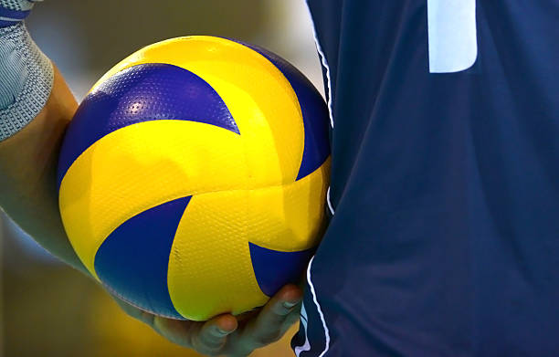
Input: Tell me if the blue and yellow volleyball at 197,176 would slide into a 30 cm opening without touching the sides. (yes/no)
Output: Yes
